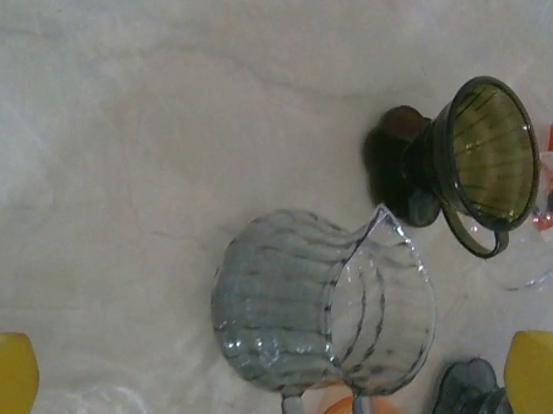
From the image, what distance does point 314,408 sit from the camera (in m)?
0.329

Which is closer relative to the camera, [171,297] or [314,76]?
[171,297]

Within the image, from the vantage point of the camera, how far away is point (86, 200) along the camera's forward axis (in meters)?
0.253

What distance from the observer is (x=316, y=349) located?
0.743ft

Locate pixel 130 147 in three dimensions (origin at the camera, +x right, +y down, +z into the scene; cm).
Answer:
(-8.2, -3.3, 26.7)

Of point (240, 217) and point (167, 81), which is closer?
point (167, 81)

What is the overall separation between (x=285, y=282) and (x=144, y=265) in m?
0.082

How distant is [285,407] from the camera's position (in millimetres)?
288

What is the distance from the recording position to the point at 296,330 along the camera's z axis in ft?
0.771

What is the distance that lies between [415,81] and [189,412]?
0.309m

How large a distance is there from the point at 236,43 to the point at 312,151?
0.091 m

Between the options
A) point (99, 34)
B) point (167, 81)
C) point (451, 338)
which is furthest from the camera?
point (451, 338)

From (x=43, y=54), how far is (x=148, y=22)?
0.064 meters

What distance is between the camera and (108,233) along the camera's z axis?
0.259 meters

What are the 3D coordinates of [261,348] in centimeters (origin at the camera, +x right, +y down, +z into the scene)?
(-0.8, 7.3, 25.6)

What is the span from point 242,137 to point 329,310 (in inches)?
5.37

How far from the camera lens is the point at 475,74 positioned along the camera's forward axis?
0.460 m

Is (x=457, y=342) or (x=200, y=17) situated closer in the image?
(x=200, y=17)

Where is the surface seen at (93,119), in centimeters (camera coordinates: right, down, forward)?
(-9.9, -4.8, 25.7)

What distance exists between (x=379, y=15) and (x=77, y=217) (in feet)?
0.940

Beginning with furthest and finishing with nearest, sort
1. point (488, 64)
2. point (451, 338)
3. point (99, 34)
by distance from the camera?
point (488, 64), point (451, 338), point (99, 34)

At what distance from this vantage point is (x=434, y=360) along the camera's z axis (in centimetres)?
40.0

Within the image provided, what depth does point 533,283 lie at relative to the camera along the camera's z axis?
0.492 m
